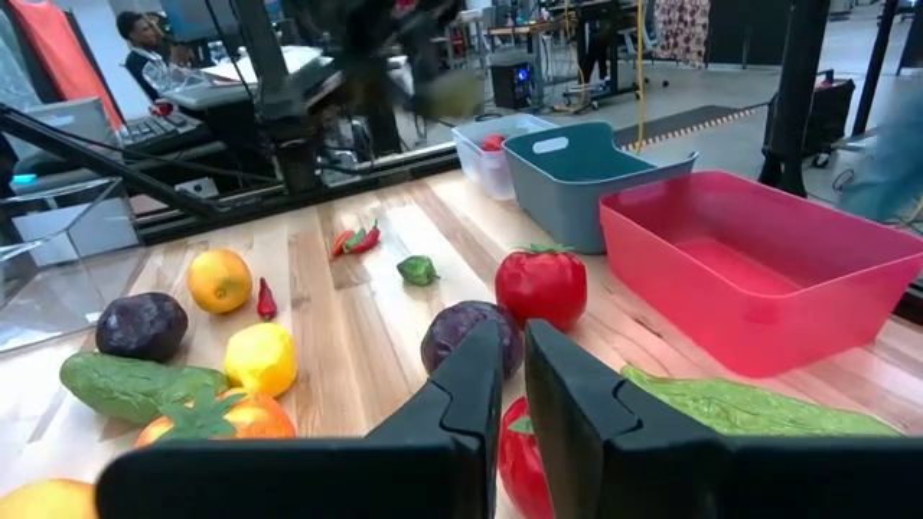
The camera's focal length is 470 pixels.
If the gripper moved left, as seen from its wrist camera, would that carry it toward the orange-yellow tomato at (257, 417)?
yes

Which of the orange-yellow tomato at (257, 417) or the red tomato at (540, 283) sits with a smaller gap to the image's upper border?
the red tomato

For someone standing in front of the camera and facing it, is the orange-yellow tomato at (257, 417) to their left or right?
right

